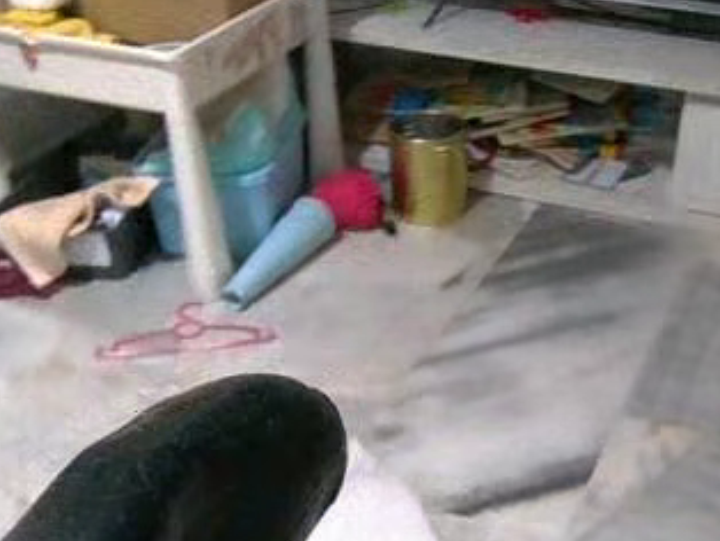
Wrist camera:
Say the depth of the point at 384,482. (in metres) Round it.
1.11

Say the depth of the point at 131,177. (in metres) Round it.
1.48

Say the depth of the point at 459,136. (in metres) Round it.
1.61

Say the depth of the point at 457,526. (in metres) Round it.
1.04

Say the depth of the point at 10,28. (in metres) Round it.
1.40

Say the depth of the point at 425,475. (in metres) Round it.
1.11

